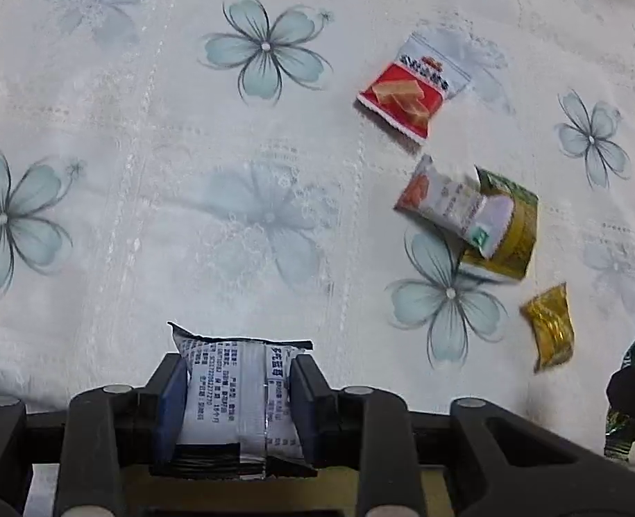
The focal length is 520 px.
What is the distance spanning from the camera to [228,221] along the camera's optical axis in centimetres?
27.0

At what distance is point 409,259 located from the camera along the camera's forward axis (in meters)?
0.291

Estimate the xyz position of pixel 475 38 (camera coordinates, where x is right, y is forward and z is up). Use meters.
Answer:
(0.119, 0.341, 0.157)

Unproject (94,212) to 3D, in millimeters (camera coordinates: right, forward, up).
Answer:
(-117, 253, 24)

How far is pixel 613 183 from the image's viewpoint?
0.348 metres

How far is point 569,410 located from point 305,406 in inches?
10.03

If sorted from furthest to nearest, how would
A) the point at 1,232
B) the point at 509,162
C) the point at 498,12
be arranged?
1. the point at 498,12
2. the point at 509,162
3. the point at 1,232

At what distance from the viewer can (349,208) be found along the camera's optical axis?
0.289m

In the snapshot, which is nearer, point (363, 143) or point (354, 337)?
point (354, 337)

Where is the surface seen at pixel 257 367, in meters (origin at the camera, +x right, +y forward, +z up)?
(-0.018, 0.151, -0.033)

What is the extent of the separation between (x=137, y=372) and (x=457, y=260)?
0.617 ft

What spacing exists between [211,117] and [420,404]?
19.8 cm

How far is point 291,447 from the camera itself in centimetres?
12.9

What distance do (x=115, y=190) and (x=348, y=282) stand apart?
0.135 m

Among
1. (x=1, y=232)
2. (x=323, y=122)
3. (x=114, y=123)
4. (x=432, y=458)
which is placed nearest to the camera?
(x=432, y=458)

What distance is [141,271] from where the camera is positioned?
9.99 inches

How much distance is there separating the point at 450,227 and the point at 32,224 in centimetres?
22.7

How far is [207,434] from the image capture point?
0.129 metres

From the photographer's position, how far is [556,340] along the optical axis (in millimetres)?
290

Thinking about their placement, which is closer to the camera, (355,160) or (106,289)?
(106,289)

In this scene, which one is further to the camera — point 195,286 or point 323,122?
point 323,122

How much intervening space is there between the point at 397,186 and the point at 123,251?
0.520ft

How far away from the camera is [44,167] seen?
0.822 feet
